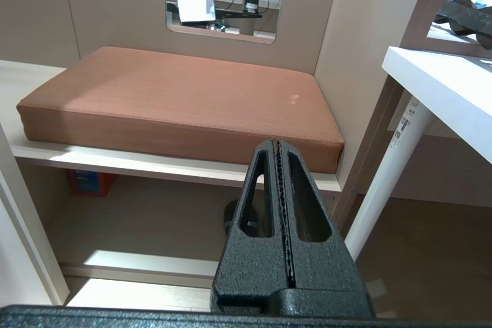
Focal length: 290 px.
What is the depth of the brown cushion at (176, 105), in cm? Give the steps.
Physical size ≈ 65.6 cm
Opposite edges: (35, 89), (335, 123)
Size in the image = √((335 − 35)² + (123 − 89)²) = 302 px
Depth = focal length × physical size / size in the image = 290 × 65.6 / 302 = 63.0 cm
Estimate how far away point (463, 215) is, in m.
1.21
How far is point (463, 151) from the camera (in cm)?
114.8
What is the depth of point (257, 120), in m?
0.63
